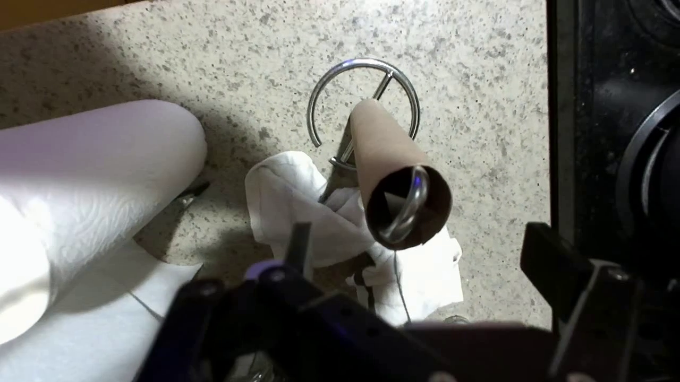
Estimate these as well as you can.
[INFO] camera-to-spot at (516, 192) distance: 0.50 m.
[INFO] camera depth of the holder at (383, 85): 0.44 m.
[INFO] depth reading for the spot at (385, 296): 0.49 m.
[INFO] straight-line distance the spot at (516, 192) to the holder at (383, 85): 0.22 m.
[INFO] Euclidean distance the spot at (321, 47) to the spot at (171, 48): 0.17 m.
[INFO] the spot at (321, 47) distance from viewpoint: 0.44 m.
